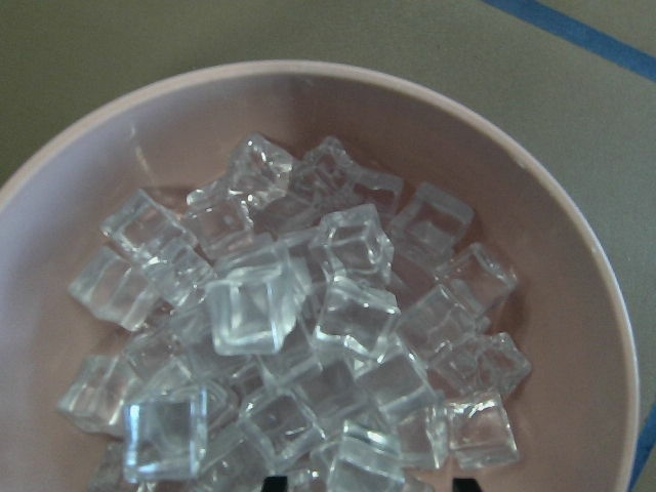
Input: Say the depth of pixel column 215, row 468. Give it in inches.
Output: 6.6 in
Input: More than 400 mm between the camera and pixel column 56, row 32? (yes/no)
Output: no
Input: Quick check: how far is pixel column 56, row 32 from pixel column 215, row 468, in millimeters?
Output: 198 mm
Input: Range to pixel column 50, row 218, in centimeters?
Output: 14.3 cm
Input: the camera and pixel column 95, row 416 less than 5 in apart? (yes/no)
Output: no
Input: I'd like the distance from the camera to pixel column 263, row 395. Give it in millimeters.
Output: 167 mm
